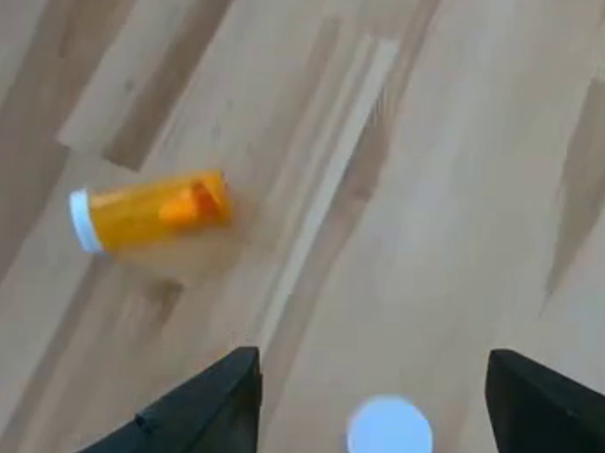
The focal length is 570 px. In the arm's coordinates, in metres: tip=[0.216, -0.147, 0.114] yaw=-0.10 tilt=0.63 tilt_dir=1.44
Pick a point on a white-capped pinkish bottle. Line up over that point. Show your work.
White-capped pinkish bottle: at (391, 443)
Going straight down, the gripper lands at: (350, 410)
Error right in the image: about 0.009 m
Error up in the image: about -0.013 m
Image right, in the arm's axes = (cos(yaw), sin(yaw)) = (cos(-0.10), sin(-0.10)) = (0.995, -0.100)
Image up, in the arm's axes = (-sin(yaw), cos(yaw)) = (0.100, 0.995)
Move = error right * image right + error up * image up = 0.009 * (0.995, -0.100) + (-0.013) * (0.100, 0.995) = (0.008, -0.014) m
Goal = tip + move = (0.216, -0.147) + (0.008, -0.014) = (0.224, -0.161) m
Length of the move = sqrt(0.008^2 + (-0.014)^2) = 0.016 m
Lined up before the move (within 0.02 m)? 0.016 < 0.02, so yes
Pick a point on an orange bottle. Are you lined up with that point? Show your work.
Orange bottle: at (147, 213)
Going straight down, the gripper lands at: (350, 410)
Error right in the image: about -0.086 m
Error up in the image: about 0.081 m
Image right, in the arm's axes = (cos(yaw), sin(yaw)) = (cos(-0.10), sin(-0.10)) = (0.995, -0.100)
Image up, in the arm's axes = (-sin(yaw), cos(yaw)) = (0.100, 0.995)
Move = error right * image right + error up * image up = -0.086 * (0.995, -0.100) + 0.081 * (0.100, 0.995) = (-0.077, 0.089) m
Goal = tip + move = (0.216, -0.147) + (-0.077, 0.089) = (0.139, -0.058) m
Length of the move = sqrt((-0.077)^2 + 0.089^2) = 0.118 m
Lined up (within 0.02 m)? 0.118 >= 0.02, so no
